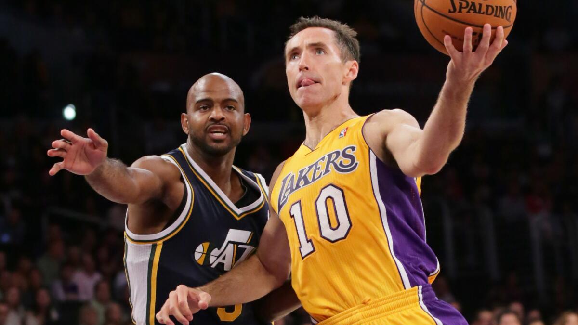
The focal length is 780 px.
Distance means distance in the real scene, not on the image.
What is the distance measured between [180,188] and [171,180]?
92 mm

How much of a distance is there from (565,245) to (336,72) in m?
10.3

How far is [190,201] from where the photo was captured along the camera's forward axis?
4.79 meters

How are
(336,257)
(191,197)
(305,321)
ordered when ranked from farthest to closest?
(305,321)
(191,197)
(336,257)

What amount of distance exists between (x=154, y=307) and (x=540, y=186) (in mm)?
11232

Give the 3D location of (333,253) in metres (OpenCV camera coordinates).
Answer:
(0.23, 0.47, 4.01)

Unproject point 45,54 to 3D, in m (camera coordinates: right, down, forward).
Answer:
(-4.92, -2.19, 15.74)

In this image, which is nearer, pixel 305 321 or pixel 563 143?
pixel 305 321

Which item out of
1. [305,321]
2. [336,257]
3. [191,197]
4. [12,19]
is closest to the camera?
[336,257]

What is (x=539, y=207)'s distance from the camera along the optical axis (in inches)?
556

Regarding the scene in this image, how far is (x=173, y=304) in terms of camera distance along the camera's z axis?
3943mm

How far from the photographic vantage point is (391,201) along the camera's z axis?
3941mm

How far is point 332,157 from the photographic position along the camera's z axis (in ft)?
13.6

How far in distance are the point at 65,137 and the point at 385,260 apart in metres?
1.68

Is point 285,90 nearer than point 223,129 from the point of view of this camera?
No

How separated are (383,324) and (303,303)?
564mm

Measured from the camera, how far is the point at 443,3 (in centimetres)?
334

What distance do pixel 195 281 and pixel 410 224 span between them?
58.4 inches

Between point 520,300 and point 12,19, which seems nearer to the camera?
point 520,300

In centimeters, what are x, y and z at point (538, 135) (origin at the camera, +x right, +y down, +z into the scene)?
(540, -60, 1692)

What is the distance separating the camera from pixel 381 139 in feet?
12.6

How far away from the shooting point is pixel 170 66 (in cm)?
1597

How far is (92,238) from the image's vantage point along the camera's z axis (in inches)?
452
